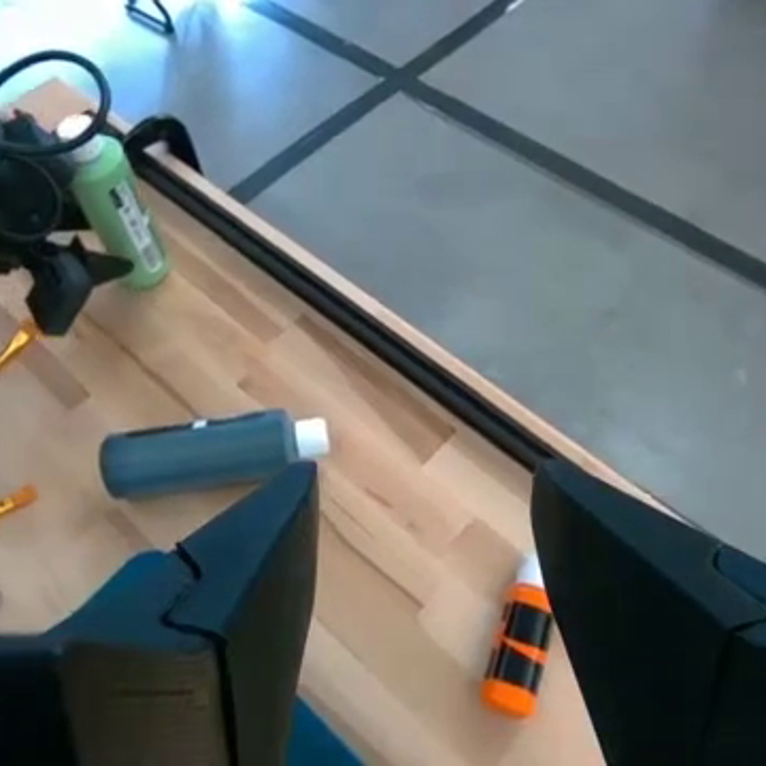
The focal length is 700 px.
If this shot were printed on clear film and looked at from the back, would the green bottle located at (103, 184) appear on the left or right of the white cap located at (309, 428)?
right
Which is horizontally closer to the image's right edge, the orange bottle located at (513, 673) or the white cap located at (309, 428)?
the orange bottle
To stack the green bottle located at (103, 184) on top of the orange bottle located at (513, 673), which way across the picture must the green bottle located at (103, 184) be moved, right or left?
right
Should the camera swing left or right to bring the grey-blue bottle located at (205, 454) toward the centre of the view?
left
